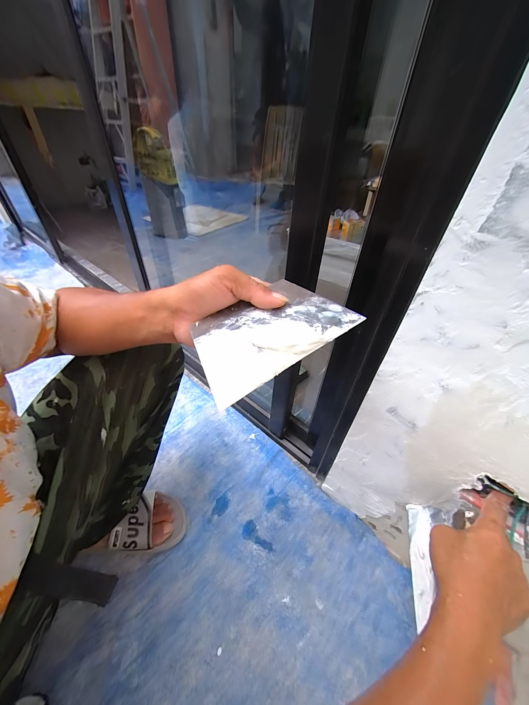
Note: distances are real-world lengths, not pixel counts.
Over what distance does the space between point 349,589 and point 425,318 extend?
530 millimetres

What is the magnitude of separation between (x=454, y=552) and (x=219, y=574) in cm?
40.6

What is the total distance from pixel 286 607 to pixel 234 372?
47.5cm

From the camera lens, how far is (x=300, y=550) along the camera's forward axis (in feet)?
1.728

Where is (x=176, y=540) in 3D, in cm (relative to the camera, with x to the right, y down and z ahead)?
(-17.8, 38.0, 52.2)

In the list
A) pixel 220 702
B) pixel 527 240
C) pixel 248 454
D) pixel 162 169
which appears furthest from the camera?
pixel 162 169

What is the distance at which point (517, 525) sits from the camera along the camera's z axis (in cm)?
31.6

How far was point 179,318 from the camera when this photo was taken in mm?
248

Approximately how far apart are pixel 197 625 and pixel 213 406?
1.497 feet

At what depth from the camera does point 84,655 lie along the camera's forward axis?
404 mm

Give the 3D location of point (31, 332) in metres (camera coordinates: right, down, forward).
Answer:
(-0.256, -0.022, 0.282)

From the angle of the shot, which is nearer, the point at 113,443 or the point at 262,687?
the point at 113,443

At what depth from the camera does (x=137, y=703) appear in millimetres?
368

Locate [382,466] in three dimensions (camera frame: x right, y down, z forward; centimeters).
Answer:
(19.2, 18.6, 41.8)

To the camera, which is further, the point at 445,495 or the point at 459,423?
the point at 445,495

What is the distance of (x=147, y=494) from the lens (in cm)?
56.0

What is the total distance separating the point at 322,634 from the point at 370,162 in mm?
1023

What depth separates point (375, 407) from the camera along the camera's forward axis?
14.28 inches

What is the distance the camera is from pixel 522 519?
1.031 ft

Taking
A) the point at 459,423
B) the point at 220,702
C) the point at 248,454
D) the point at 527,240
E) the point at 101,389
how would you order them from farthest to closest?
1. the point at 248,454
2. the point at 220,702
3. the point at 101,389
4. the point at 459,423
5. the point at 527,240

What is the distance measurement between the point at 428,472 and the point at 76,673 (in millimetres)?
608

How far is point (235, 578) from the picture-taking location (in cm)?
47.0
